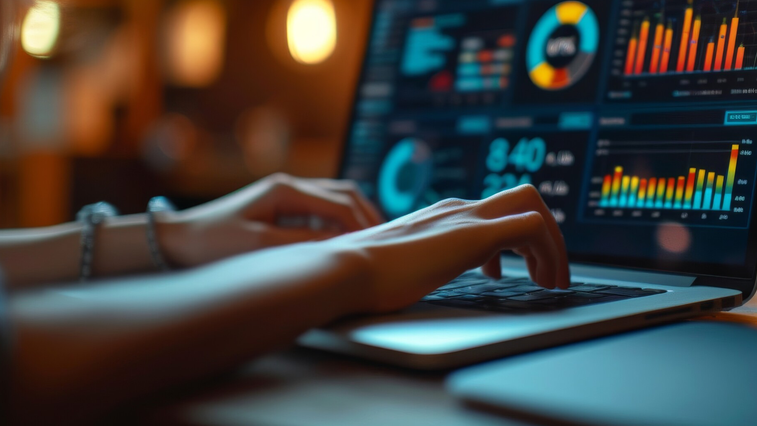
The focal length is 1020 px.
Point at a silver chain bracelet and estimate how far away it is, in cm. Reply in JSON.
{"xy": [153, 229], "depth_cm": 66.3}
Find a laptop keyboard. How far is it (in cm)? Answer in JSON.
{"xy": [527, 293], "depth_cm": 54.3}
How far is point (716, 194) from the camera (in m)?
0.593
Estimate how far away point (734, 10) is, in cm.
61.0
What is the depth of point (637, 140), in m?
0.635
